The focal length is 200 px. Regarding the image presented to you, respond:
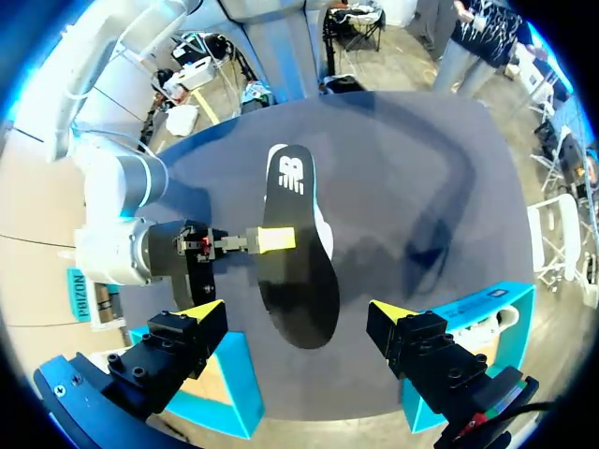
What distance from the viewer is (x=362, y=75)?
131.3cm

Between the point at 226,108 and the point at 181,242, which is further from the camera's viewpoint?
the point at 226,108

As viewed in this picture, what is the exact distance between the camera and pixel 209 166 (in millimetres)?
538

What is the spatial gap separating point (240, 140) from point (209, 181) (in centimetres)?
15.0

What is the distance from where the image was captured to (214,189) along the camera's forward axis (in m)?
0.523

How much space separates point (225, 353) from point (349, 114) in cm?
67.9

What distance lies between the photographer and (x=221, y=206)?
1.676 feet

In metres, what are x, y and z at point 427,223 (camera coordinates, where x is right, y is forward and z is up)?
(0.313, 0.406, 0.015)

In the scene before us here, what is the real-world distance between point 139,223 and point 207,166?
0.392 meters

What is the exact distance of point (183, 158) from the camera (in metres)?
0.567

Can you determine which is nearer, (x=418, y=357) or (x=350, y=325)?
(x=418, y=357)

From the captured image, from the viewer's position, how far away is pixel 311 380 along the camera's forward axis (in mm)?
404

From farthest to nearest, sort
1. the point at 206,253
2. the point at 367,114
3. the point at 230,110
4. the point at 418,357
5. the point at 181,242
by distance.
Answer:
the point at 230,110 > the point at 367,114 > the point at 206,253 > the point at 181,242 > the point at 418,357

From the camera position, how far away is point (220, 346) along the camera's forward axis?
1.178 feet

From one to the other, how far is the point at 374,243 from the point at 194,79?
8.089 feet

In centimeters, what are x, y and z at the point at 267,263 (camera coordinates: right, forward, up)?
(-3.4, 21.6, -3.8)

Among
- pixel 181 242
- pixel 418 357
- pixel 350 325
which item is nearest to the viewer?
pixel 418 357

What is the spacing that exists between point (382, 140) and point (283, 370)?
2.167 ft

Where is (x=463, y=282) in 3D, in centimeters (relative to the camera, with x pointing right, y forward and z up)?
(42.7, 36.2, -13.8)

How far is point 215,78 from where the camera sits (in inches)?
65.61

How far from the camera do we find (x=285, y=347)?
430 mm

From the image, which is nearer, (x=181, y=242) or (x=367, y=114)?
(x=181, y=242)

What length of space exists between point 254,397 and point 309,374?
173 mm
